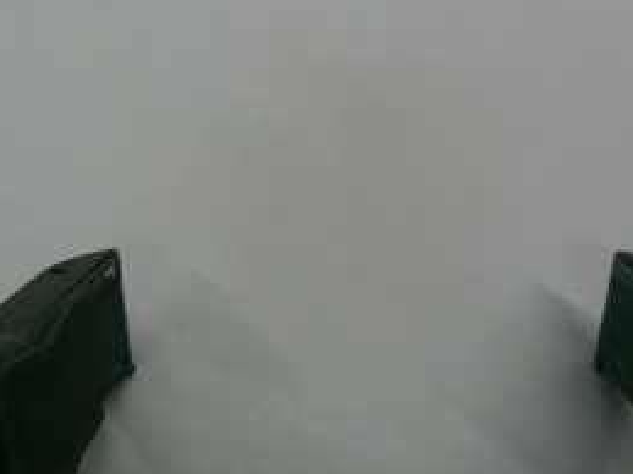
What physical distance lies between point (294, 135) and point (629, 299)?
0.077m

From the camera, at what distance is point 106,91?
0.131 m

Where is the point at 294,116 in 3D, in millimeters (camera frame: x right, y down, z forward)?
(-5, -29, 127)

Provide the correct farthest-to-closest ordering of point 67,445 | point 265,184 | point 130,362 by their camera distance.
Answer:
point 265,184, point 130,362, point 67,445

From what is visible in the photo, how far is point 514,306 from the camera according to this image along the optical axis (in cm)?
10.5

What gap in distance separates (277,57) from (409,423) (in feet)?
0.307

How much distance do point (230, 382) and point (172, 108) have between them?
68mm

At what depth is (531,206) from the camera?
116 millimetres

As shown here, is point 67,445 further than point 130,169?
No

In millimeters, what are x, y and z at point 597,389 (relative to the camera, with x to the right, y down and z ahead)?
(52, 29, 98)

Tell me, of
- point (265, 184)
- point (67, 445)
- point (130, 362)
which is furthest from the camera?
point (265, 184)

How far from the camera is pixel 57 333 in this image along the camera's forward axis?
69 mm

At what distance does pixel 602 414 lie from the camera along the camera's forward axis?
0.315 ft

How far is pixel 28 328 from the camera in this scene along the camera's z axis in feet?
0.215

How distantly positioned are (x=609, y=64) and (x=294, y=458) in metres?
0.124

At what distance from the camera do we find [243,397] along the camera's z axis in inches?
3.78

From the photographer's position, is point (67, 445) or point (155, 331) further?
point (155, 331)

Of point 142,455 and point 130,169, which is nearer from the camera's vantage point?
point 142,455

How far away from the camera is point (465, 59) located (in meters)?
0.136

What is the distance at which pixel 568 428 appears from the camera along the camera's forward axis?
3.73 inches

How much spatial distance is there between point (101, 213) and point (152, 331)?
3.0 cm

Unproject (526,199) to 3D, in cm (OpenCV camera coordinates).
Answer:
(4.6, -0.8, 11.7)

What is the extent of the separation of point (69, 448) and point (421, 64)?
11.4cm
